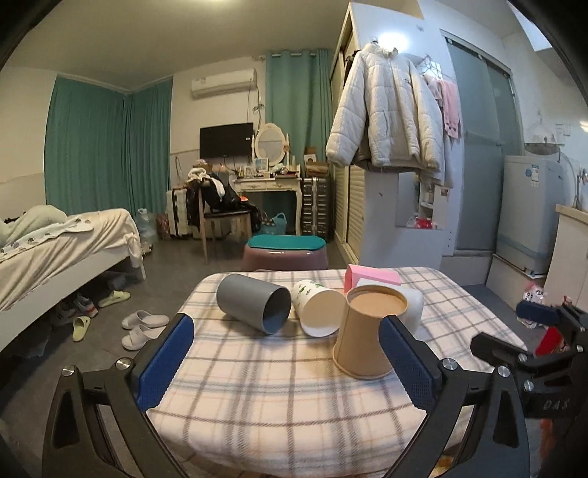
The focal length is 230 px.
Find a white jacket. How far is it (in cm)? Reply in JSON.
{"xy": [384, 90], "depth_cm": 85.7}
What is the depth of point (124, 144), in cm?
269.4
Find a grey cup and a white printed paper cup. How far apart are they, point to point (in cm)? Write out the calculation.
Grey cup: at (262, 304), depth ≈ 28.9 cm
White printed paper cup: at (319, 306), depth ≈ 29.6 cm
Gap in the image plane ≈ 7.6 cm
Depth gap = 29.6 - 28.9 = 0.7 cm
Straight-line distance = sqrt(gap in the image plane^2 + depth gap^2) = sqrt(7.6^2 + 0.7^2) = 7.6 cm
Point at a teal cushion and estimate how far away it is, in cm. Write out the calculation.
Pixel: (262, 241)
Edge pixels: (248, 241), (325, 243)
Span in pixels = sqrt((325 - 248)^2 + (243 - 241)^2) = 77 px
True span ≈ 31.1 cm
Distance = focal length * true span / span in pixels = 230 * 31.1 / 77 = 92.9 cm
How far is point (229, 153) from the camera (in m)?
2.630
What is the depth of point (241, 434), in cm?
15.9
